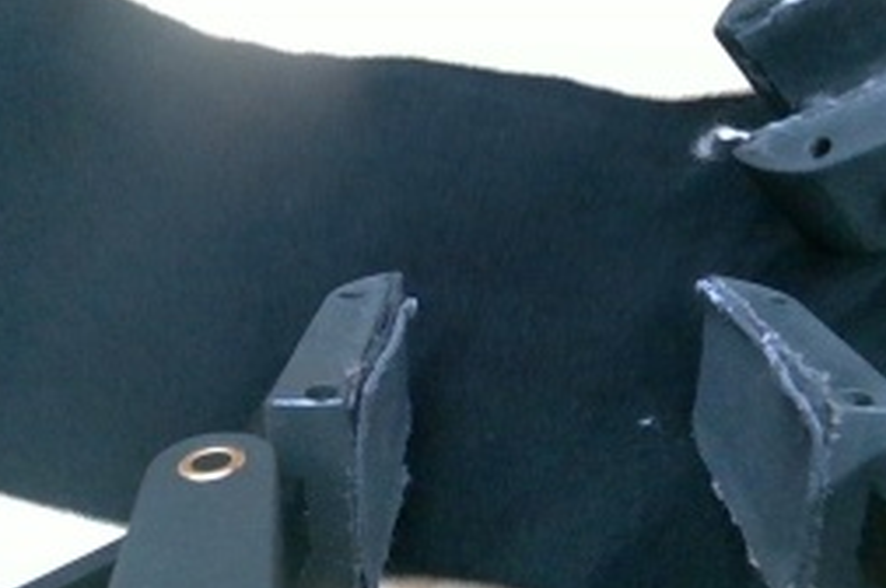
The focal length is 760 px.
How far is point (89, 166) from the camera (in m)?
0.120
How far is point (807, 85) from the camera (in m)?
0.120
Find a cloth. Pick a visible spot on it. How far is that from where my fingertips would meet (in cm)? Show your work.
Where the fingertips would meet: at (545, 344), depth ≈ 11.4 cm
Cloth: at (68, 194), depth ≈ 11.7 cm
Ahead = object depth − fingertip depth = 11.7 − 11.4 = 0.3 cm
Right of the fingertips ≈ -7.3 cm
Down from the fingertips ≈ -2.3 cm
Distance = √(ahead² + right² + down²) = √(0.3² + (-7.3)² + (-2.3)²) = 7.7 cm
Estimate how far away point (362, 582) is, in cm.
7.1
